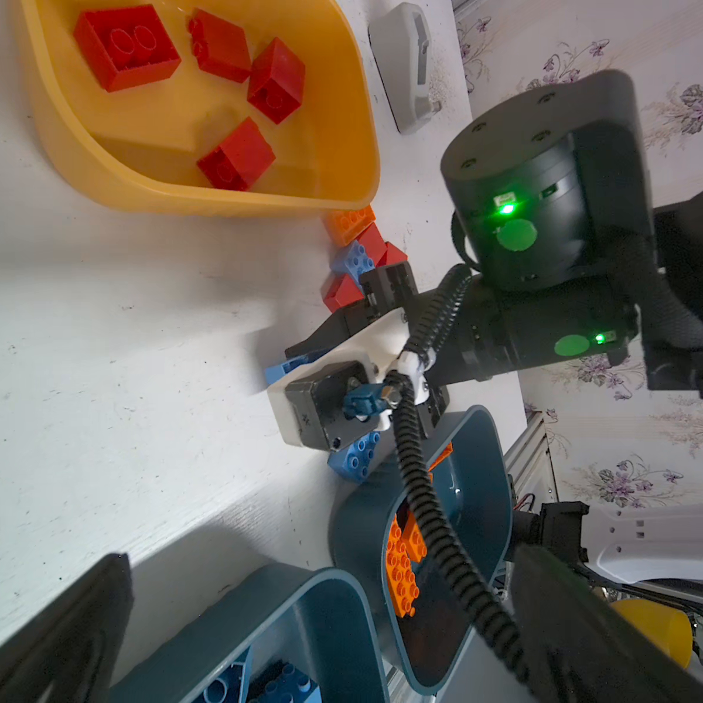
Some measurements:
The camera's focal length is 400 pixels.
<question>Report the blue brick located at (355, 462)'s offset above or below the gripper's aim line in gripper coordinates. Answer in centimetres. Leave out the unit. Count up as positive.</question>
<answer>-15.3</answer>
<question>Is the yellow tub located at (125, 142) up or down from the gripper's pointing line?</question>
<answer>up</answer>
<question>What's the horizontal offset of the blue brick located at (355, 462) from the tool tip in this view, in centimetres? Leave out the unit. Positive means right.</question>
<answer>2.8</answer>
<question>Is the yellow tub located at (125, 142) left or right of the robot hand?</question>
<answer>left</answer>
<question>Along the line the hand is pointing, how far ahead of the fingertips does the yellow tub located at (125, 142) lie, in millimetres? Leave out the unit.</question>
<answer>213</answer>
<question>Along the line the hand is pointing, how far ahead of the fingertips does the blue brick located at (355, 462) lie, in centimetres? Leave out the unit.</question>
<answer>20.7</answer>
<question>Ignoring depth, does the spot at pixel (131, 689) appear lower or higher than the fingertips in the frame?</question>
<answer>lower</answer>
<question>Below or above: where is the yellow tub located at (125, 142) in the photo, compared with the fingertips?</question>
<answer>above</answer>
